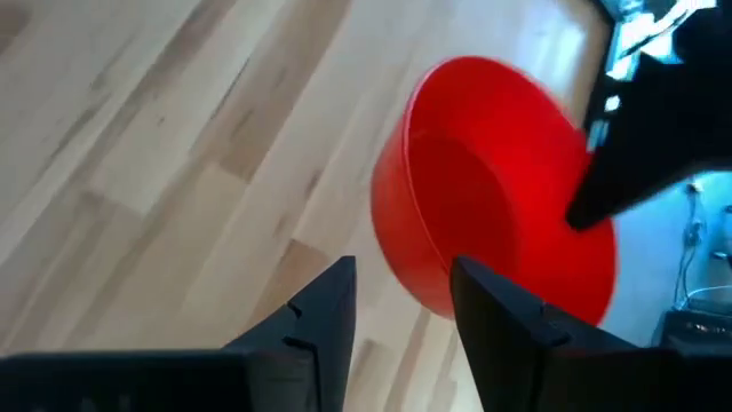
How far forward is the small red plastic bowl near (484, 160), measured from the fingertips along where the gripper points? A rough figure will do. 10 centimeters
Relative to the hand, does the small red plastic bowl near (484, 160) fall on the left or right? Right
